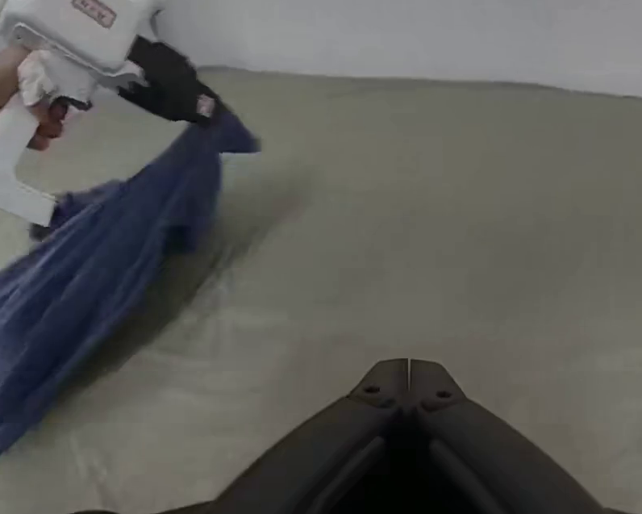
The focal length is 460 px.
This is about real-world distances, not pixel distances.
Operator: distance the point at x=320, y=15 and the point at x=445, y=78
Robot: roughly 39.3 cm
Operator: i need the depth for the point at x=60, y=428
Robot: roughly 39.8 cm
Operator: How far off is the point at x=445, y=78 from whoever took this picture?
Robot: roughly 105.5 cm
